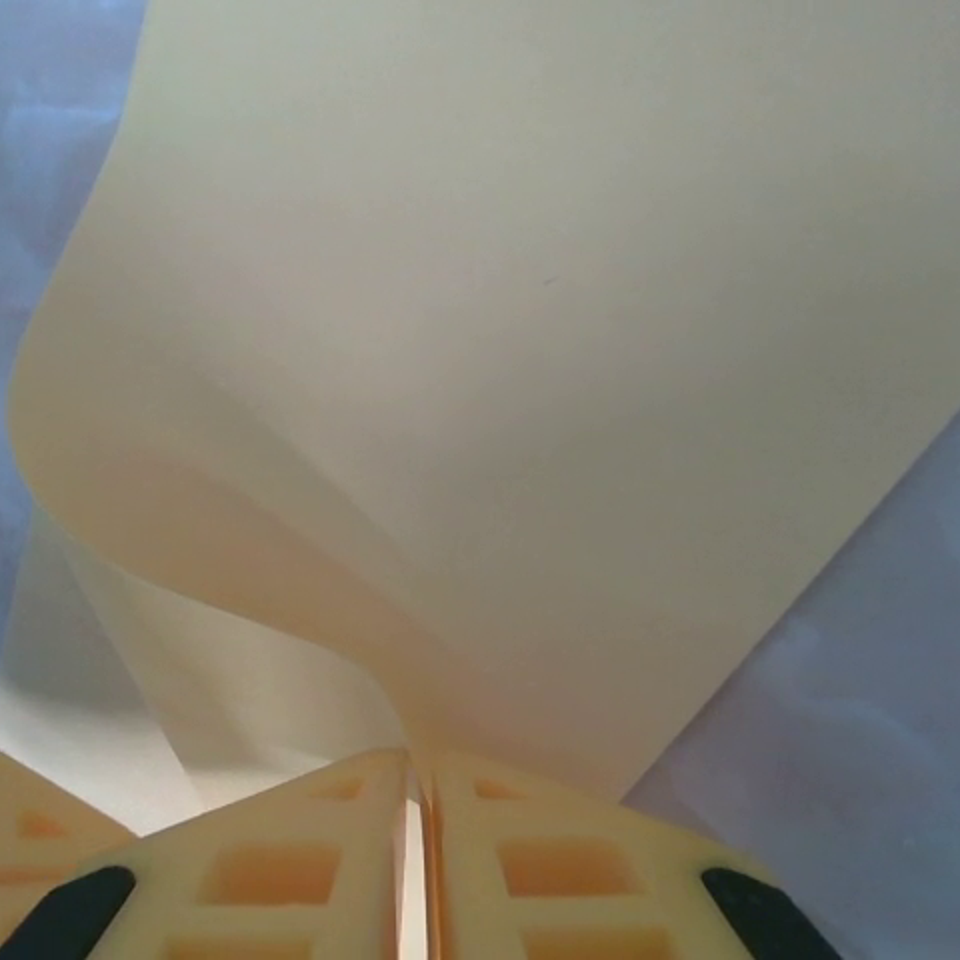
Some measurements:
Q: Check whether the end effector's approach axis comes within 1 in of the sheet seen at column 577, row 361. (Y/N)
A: N
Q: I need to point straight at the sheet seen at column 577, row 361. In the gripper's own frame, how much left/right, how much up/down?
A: 0.6 in right and 2.0 in up
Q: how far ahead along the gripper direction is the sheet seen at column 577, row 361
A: 0.3 in
